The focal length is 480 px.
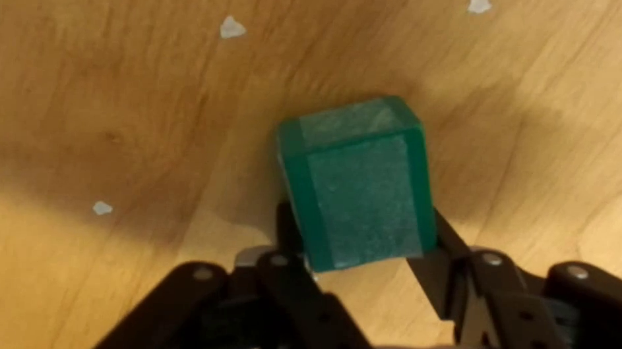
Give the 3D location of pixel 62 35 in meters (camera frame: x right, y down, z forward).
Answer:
(-0.071, -0.040, 0.136)

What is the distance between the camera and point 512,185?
0.572ft

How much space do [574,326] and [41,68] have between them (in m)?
0.159

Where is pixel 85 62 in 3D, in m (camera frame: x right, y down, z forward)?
(-0.066, -0.033, 0.139)

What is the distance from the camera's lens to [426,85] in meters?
0.155

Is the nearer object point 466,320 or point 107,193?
point 466,320

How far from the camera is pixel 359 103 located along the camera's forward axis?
0.489 feet

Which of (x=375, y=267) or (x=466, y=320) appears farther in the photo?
(x=375, y=267)

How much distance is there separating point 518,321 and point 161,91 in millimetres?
113

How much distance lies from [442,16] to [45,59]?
0.383 feet

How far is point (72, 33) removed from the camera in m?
0.136

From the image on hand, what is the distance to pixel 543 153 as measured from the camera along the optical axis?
171 millimetres

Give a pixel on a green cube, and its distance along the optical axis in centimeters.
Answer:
[365, 191], 13.3 centimeters

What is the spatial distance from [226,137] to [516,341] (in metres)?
0.101

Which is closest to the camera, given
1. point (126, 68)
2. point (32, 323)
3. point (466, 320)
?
point (466, 320)

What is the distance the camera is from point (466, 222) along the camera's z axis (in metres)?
0.179

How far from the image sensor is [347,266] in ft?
0.462

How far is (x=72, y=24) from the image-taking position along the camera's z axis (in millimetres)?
135
